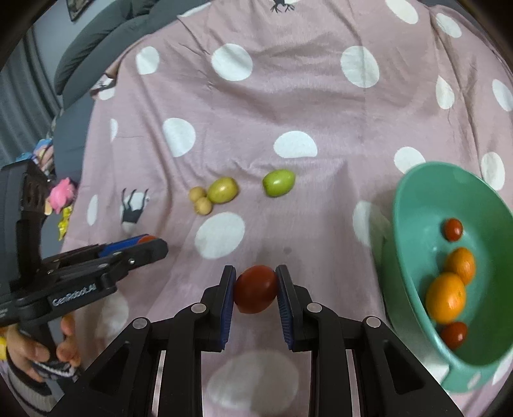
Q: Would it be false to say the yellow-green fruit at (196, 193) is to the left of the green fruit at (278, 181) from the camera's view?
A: no
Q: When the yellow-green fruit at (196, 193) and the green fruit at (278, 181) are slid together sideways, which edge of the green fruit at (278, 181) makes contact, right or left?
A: left
